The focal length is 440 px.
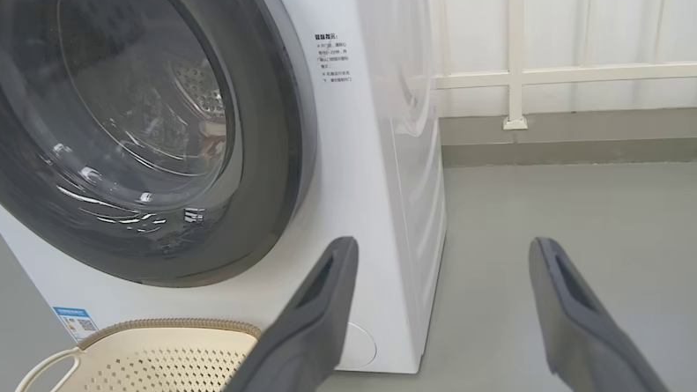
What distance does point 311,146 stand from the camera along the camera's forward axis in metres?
0.449

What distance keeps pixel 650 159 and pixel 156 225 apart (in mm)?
1130

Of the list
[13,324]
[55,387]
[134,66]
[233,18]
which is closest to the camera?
[233,18]

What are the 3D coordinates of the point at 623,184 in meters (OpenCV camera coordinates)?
(0.675, -0.026, 0.964)

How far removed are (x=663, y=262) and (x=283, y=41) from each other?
75.4 cm

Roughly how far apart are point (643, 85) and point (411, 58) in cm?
91.6

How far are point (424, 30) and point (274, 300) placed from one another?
43.7 cm

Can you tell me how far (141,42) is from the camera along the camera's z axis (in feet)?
1.642

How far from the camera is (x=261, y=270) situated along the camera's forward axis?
1.897ft

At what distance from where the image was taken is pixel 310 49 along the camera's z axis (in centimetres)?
41.5

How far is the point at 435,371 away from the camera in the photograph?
62.7 cm

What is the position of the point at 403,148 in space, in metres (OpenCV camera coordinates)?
(0.067, -0.059, 0.528)

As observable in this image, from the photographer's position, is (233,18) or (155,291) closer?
(233,18)

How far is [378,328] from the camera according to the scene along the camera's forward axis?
0.574 m

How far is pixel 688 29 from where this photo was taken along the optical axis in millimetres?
933

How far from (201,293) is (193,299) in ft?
0.063

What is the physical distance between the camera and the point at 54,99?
590 mm

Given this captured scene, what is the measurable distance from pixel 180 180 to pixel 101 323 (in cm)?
30.7

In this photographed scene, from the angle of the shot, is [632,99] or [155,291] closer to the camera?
[155,291]

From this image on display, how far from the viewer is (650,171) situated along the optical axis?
98.8 centimetres

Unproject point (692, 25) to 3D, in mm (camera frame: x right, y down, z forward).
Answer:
(859, -432, 925)

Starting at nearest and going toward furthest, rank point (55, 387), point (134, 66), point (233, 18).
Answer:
point (233, 18) → point (134, 66) → point (55, 387)

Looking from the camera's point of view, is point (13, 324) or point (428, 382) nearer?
point (428, 382)
